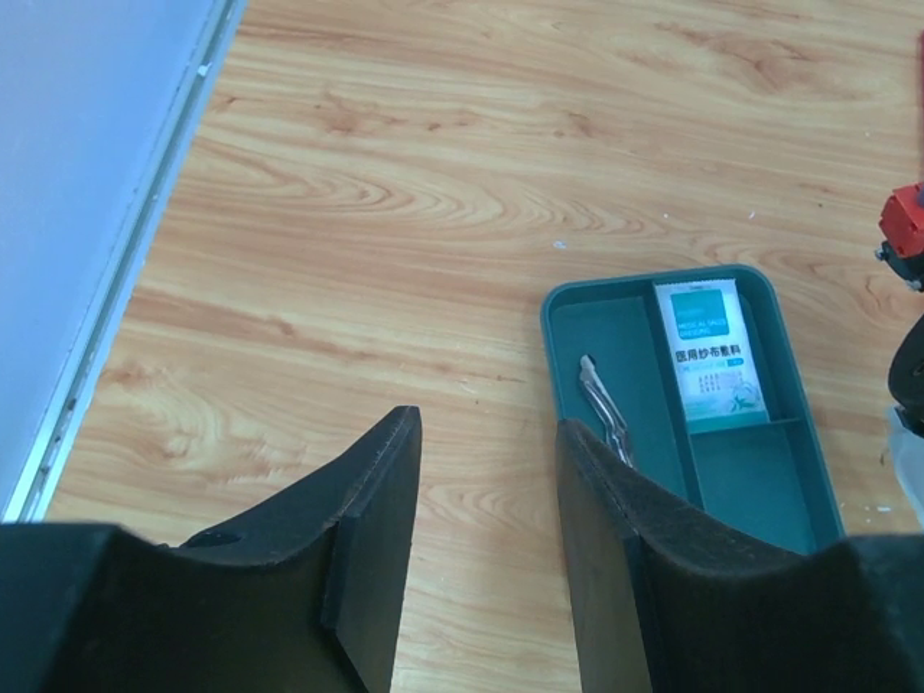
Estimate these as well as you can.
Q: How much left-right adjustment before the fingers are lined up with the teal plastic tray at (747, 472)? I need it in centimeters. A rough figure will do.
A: right by 16 cm
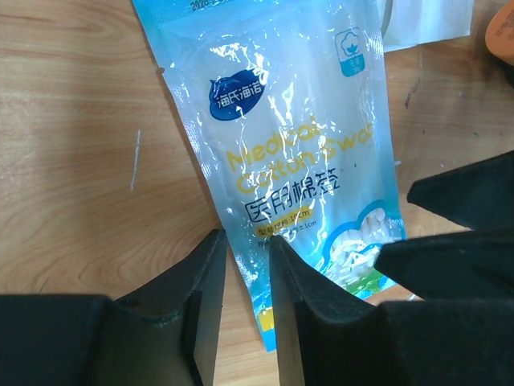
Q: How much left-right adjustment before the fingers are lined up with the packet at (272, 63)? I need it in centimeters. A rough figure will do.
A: right by 1 cm
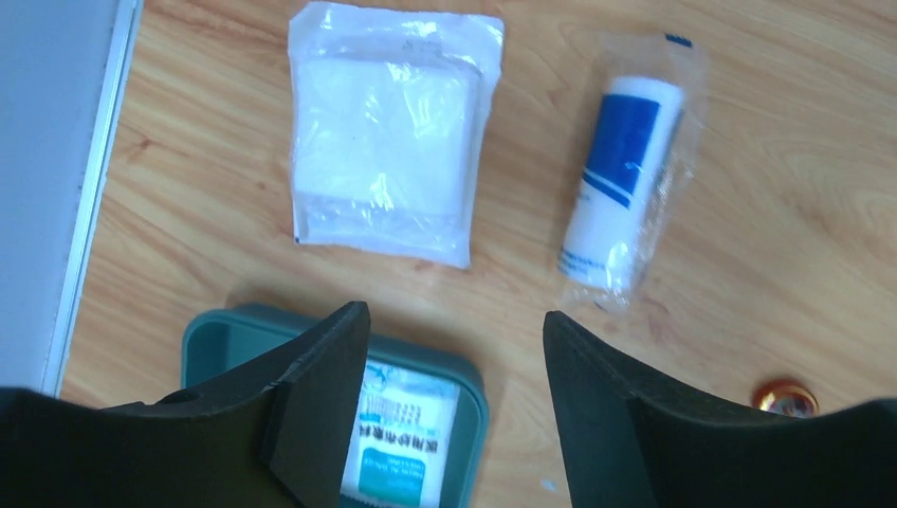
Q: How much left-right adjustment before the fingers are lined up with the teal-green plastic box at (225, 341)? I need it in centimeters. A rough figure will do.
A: left by 13 cm
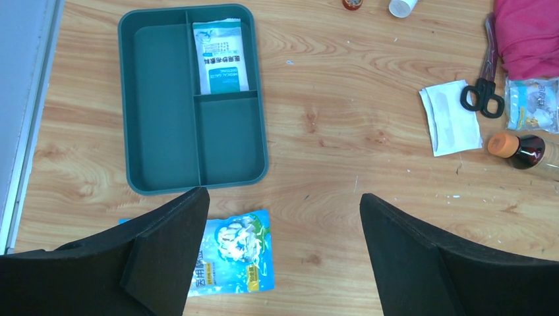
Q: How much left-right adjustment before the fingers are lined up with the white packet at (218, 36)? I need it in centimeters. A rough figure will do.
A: left by 9 cm
